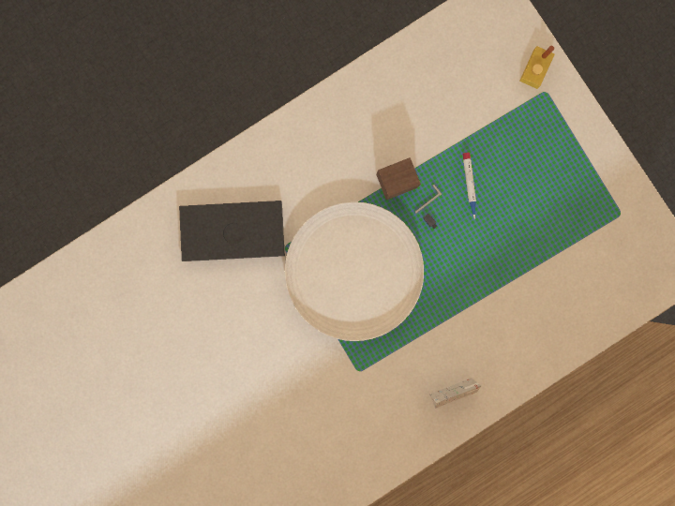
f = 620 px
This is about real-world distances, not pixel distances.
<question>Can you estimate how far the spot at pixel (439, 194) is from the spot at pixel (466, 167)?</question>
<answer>2.7 in</answer>
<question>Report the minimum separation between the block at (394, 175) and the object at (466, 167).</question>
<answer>3.5 in</answer>
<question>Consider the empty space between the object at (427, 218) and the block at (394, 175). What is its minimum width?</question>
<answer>2.0 in</answer>
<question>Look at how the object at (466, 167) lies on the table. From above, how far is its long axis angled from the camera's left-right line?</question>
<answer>83 deg</answer>
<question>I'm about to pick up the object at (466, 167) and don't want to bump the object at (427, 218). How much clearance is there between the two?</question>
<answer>2.7 in</answer>
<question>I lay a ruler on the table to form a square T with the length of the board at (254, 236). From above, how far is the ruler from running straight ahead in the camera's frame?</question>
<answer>3 deg</answer>
